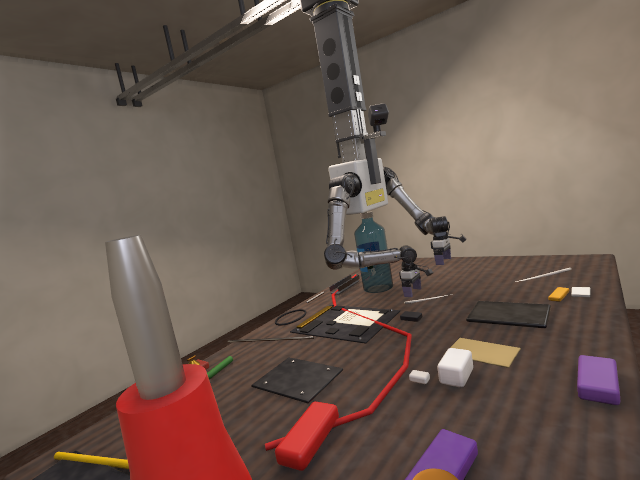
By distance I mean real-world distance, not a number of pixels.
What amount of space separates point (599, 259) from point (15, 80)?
13.207 feet

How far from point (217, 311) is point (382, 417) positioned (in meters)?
3.10

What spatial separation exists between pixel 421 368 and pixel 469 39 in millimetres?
2996

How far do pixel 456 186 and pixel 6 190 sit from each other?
11.924 feet

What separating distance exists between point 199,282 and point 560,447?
3.39 meters

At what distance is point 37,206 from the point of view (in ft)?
8.73

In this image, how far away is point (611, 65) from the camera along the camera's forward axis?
2.61 metres

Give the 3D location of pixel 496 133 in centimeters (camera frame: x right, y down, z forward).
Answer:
(154.5, -93.2, 314.2)

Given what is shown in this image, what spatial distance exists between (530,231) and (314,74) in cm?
278.0

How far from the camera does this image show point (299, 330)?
1.78 meters

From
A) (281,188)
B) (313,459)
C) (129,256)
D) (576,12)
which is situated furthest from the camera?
(281,188)

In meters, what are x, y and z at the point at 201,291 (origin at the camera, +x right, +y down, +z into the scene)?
(-1.229, 0.534, 3.724)

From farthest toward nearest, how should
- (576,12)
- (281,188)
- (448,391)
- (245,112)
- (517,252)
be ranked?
(281,188) > (245,112) > (517,252) > (576,12) > (448,391)

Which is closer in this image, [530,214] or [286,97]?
[530,214]

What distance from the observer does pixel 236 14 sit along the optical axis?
256.9cm

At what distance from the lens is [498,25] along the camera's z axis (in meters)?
2.95

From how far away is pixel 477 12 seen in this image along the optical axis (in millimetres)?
3018

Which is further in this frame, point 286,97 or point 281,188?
point 281,188

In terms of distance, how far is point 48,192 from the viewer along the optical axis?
8.919ft

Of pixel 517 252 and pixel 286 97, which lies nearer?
pixel 517 252

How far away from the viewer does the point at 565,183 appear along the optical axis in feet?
9.63

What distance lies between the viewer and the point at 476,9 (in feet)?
9.90

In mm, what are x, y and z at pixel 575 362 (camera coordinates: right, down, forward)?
(815, 391, 1145)
